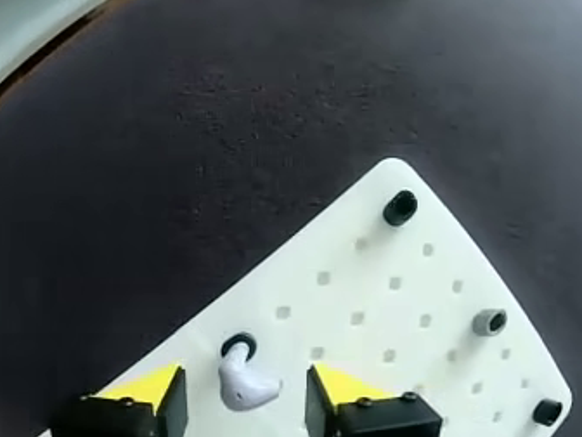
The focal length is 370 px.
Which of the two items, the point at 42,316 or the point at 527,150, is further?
the point at 527,150

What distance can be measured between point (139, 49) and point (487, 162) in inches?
7.51

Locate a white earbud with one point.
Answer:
(239, 382)

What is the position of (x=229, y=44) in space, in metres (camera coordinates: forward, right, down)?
(0.175, -0.030, -0.092)

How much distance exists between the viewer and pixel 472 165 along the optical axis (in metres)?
0.161

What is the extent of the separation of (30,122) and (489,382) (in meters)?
0.264

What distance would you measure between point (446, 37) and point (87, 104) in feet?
0.669

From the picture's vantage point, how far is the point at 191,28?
178 millimetres

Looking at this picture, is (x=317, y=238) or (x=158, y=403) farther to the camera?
(x=317, y=238)

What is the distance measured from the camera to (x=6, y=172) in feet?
0.503

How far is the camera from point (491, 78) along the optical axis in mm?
177

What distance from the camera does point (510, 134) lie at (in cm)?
16.8

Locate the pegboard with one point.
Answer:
(420, 302)

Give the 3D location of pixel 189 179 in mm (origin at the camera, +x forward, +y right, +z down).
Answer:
(154, -44, -17)

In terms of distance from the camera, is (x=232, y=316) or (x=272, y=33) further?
(x=272, y=33)

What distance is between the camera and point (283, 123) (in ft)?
0.533

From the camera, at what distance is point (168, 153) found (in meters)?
0.157

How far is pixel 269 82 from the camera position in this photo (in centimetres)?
16.9

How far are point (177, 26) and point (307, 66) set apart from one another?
0.255 feet
